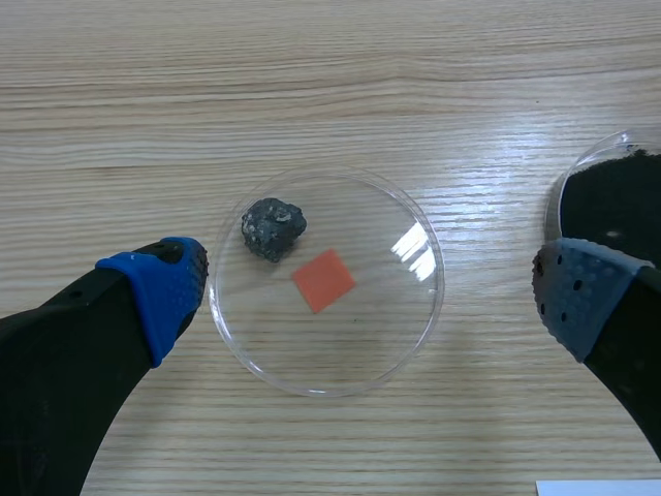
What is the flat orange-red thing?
It is a small square piece that looks like paper or thin plastic.

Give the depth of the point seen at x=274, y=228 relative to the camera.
approximately 0.154 m

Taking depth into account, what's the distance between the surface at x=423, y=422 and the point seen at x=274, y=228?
approximately 0.092 m

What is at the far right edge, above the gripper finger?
It is a clear round dish holding a black material.

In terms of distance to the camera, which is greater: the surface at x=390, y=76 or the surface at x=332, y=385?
the surface at x=390, y=76

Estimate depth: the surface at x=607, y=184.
approximately 0.172 m

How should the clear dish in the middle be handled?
Grip it gently by its rim and keep it level so the things on it don't slide off.

